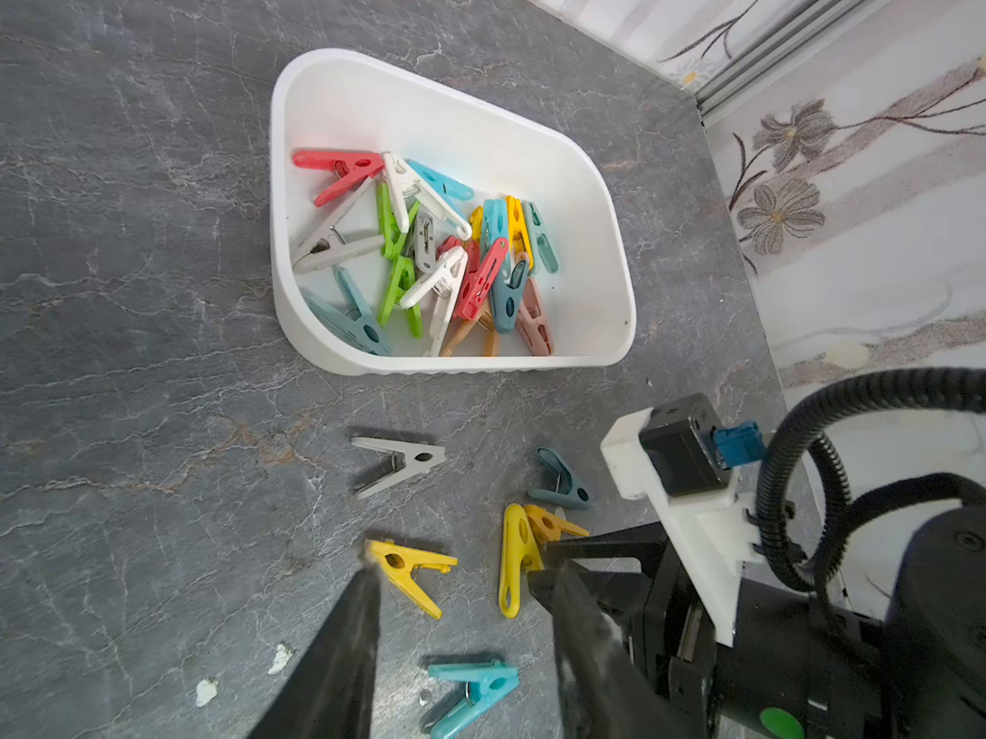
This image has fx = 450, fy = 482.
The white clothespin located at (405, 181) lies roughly 24.4 centimeters from the fingertips.
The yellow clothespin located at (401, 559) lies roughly 15.8 centimeters from the fingertips.
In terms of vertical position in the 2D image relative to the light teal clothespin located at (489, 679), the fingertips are further up.
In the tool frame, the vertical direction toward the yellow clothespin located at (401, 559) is down.
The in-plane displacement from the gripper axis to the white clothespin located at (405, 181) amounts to 3.6 centimeters left and 4.0 centimeters up.
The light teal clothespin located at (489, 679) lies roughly 19.7 centimeters from the fingertips.
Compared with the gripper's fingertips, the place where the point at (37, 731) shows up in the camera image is lower.
